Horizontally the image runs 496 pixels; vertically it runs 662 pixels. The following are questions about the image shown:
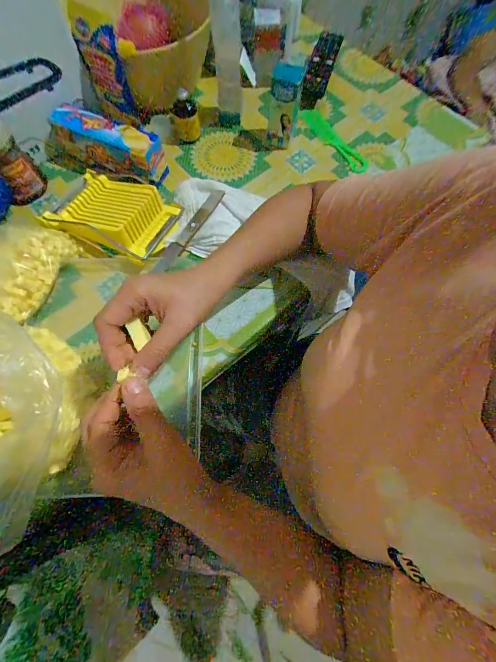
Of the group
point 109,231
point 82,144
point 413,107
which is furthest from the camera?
point 413,107

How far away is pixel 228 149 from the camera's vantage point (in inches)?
20.86

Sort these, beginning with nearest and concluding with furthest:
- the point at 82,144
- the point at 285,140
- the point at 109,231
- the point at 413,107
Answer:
the point at 109,231 → the point at 82,144 → the point at 285,140 → the point at 413,107

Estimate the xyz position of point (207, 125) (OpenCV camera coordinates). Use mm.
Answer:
(-72, -367, 528)

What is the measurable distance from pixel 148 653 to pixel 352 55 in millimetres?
1192

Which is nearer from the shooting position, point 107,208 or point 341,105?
point 107,208

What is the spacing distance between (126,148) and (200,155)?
0.425 feet

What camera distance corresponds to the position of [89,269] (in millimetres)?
444

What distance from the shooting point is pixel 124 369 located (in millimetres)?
241

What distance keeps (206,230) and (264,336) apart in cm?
18.2

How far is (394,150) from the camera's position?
0.53m

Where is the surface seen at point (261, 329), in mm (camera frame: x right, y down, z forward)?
(19, -2, 417)

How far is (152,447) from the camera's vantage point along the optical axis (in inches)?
14.20

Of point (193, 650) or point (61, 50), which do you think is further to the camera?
point (193, 650)

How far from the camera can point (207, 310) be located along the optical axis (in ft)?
0.93

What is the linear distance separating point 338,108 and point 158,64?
1.082 feet

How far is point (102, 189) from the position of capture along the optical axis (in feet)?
1.50

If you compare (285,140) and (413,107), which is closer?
(285,140)

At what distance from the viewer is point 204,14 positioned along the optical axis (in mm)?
460

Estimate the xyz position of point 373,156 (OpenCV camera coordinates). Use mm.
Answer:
(224, -311, 528)

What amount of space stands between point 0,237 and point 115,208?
0.500ft

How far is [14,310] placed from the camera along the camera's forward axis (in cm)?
37.2

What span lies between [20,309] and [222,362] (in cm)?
26.6
